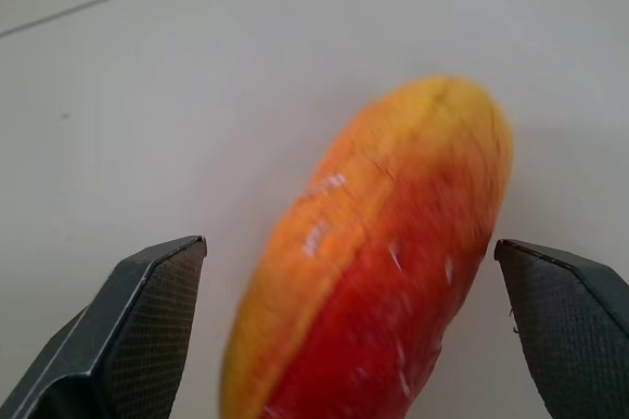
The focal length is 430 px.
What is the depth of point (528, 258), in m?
0.09
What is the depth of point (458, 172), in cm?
9.4
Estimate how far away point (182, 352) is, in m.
0.09
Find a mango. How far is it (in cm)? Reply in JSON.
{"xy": [374, 283], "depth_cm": 7.8}
